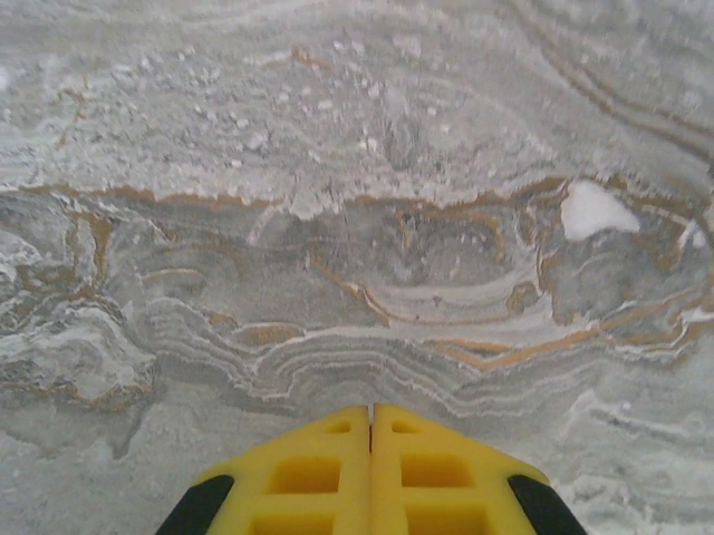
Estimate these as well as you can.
[request] Tell me if the spot at (520,470) is farther away than the spot at (85,376).
a. No
b. Yes
[reply] a.
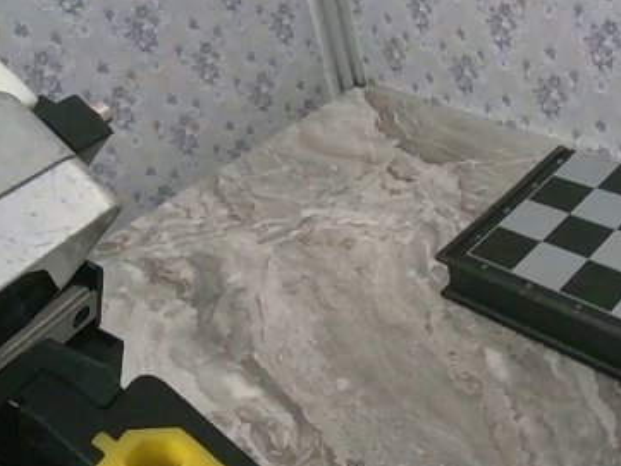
[request] Tell me if the spot at (346,446) is farther away than the spot at (365,7).
a. No
b. Yes
[reply] a.
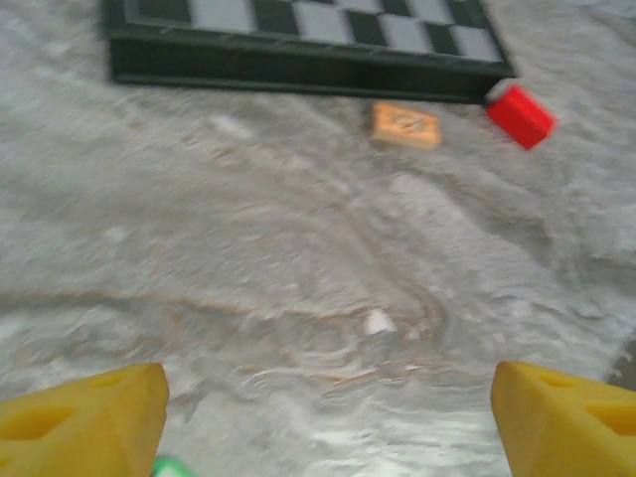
[request] Tell me if the spot at (125,211) is farther away than the spot at (135,437).
a. Yes
b. No
[reply] a.
